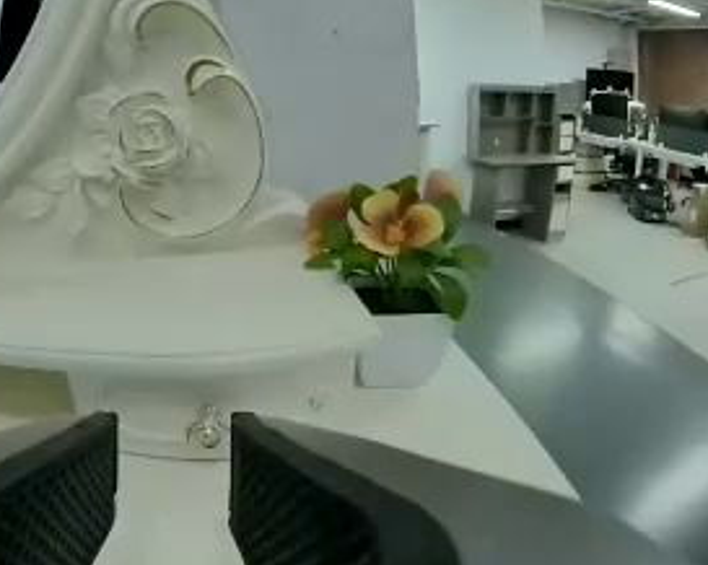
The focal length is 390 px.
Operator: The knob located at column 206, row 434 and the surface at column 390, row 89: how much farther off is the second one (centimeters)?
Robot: 11.5 cm.
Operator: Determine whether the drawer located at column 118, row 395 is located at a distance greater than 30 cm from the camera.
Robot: No.
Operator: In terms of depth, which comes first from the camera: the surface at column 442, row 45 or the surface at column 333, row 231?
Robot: The surface at column 333, row 231.
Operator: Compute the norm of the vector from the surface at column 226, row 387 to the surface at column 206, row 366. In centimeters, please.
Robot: 3.0 cm.
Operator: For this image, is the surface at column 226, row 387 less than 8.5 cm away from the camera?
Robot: No.
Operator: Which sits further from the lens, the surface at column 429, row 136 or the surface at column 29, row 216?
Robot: The surface at column 429, row 136.
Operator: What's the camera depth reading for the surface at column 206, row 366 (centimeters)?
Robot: 18.1 cm.
